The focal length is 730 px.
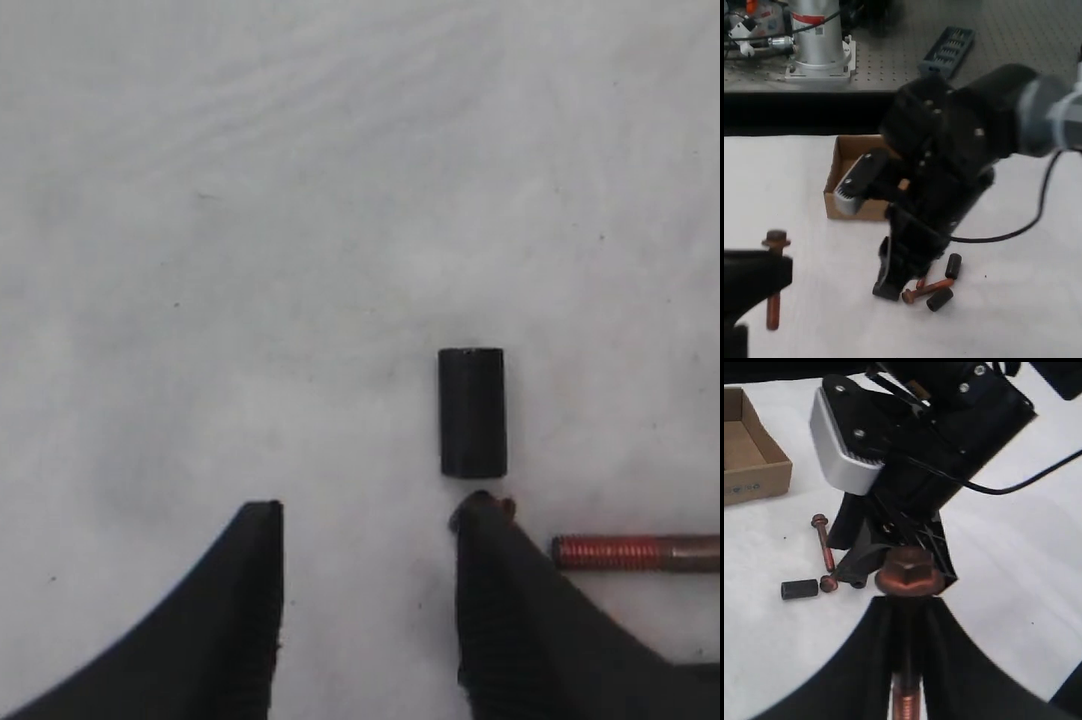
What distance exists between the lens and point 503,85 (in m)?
0.194

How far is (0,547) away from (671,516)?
0.595ft

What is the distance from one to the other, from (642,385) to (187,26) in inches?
6.18

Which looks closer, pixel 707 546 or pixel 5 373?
pixel 707 546

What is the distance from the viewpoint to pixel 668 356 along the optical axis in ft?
0.625

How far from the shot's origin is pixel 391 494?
0.199 metres

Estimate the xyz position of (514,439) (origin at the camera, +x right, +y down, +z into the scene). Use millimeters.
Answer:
(41, 21, 195)

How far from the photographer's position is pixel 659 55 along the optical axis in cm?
19.0

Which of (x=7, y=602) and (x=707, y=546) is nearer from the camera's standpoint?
(x=707, y=546)

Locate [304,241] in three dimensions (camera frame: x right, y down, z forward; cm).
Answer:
(-1.5, -3.3, 20.0)

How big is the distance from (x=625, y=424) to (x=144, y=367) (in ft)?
0.427

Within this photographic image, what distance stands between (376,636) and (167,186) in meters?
0.135

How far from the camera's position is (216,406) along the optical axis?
203 mm

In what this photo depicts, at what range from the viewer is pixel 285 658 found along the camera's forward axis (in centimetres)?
20.3

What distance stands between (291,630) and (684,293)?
13.7cm

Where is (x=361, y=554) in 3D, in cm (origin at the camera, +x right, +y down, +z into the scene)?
(0.1, 5.2, 20.0)

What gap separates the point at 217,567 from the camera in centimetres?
8.6

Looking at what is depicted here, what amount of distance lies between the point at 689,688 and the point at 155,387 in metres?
0.163

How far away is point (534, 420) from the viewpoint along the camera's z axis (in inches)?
7.65

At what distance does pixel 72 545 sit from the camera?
207 mm
